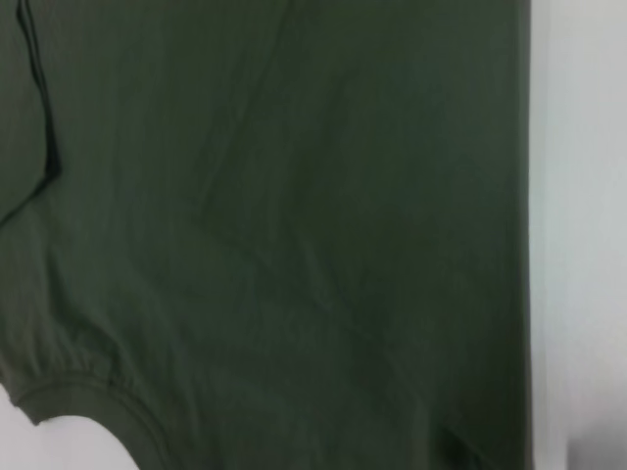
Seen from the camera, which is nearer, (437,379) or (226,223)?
(437,379)

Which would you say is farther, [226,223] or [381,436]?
[226,223]

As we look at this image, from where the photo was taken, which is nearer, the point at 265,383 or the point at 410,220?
the point at 410,220

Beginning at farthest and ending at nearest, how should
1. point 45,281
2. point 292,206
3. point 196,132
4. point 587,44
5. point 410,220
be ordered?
point 45,281 > point 196,132 > point 292,206 > point 410,220 > point 587,44

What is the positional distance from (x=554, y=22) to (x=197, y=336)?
213 mm

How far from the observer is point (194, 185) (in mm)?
309

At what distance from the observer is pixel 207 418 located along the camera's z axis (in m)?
0.297

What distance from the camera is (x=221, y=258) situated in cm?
29.4

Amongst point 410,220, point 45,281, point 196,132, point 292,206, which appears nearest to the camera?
point 410,220

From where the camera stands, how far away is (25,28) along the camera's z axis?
0.423 meters

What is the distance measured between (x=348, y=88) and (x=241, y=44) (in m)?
0.072

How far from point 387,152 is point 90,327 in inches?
8.76

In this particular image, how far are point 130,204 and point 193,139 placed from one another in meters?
0.062

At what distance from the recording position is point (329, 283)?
0.254 meters

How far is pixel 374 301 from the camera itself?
24.1 centimetres

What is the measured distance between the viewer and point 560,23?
0.200 meters

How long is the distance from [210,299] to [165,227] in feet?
0.171

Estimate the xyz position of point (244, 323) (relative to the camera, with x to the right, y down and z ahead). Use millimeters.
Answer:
(-36, 42, 284)

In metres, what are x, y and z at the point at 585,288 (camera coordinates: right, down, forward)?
(0.086, 0.017, 0.194)

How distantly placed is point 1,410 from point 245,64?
32.1 cm

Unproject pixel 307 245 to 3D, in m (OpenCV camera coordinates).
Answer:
(-0.005, 0.004, 0.262)

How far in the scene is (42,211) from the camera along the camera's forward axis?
0.399m

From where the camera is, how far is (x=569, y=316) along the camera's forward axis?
196mm
